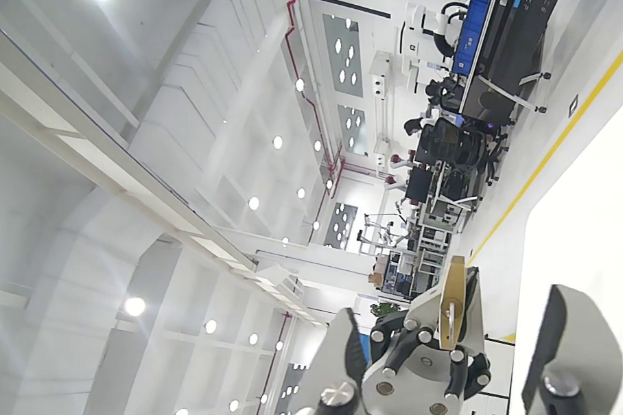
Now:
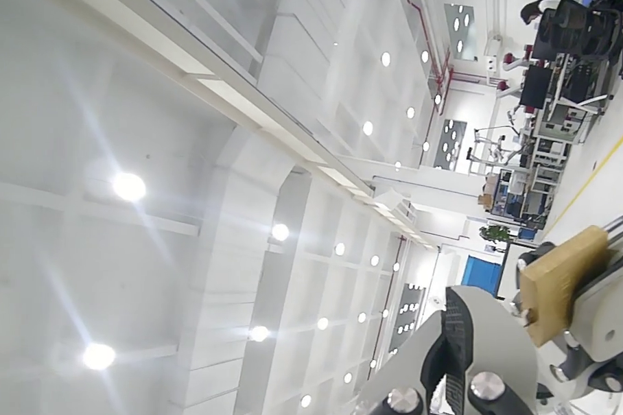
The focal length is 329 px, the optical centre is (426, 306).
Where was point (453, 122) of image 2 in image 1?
[344, 206]
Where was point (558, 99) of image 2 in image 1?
[438, 196]
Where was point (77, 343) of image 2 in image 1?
out of view
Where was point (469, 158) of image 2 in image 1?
[360, 239]
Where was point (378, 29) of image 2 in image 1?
[269, 117]
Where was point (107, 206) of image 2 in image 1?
out of view
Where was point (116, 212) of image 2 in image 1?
out of view
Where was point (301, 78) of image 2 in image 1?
[182, 149]
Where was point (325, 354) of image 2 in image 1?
out of view
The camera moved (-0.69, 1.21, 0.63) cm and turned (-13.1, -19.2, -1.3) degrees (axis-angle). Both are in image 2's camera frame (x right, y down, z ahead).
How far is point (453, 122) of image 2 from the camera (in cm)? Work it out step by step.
Match in image 1: (344, 206)
Lens distortion: small
Without the rotation = (344, 206) rotated by (13.1, 19.2, 1.3) degrees = (457, 119)
Shift in x = 457 − 453 = 4 px, too small to triangulate
Depth ≈ 620.3 cm
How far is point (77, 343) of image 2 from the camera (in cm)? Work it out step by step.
Match in image 1: out of view, so can't triangulate
Depth ≈ 231.8 cm
